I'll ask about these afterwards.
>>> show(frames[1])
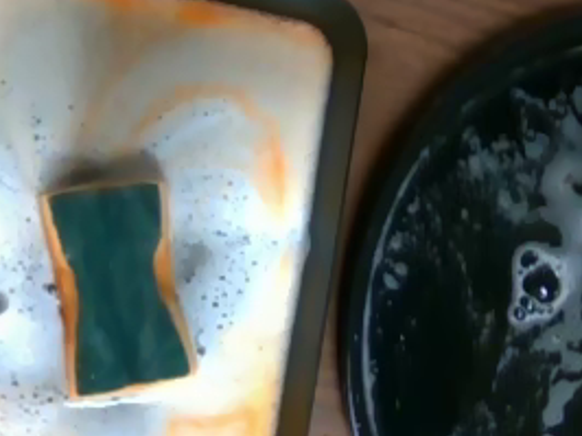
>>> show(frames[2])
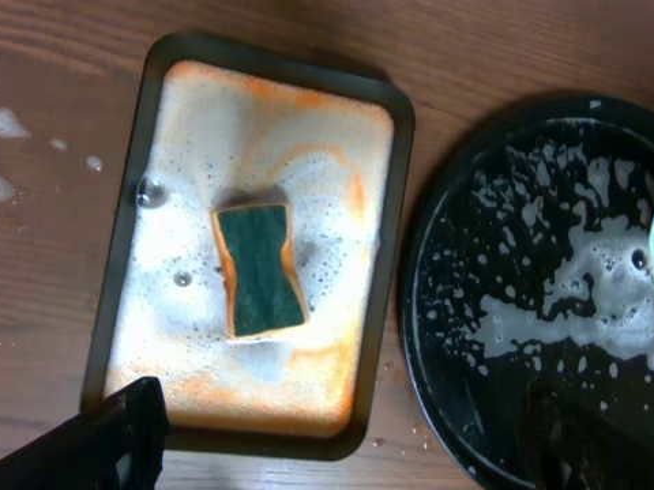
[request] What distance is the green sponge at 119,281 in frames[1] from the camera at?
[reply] The depth is 30.3cm.
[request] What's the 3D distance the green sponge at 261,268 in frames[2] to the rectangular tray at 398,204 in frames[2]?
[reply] Best guess: 12.0cm.
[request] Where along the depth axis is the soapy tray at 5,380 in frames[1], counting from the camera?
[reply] Its depth is about 31.3cm.
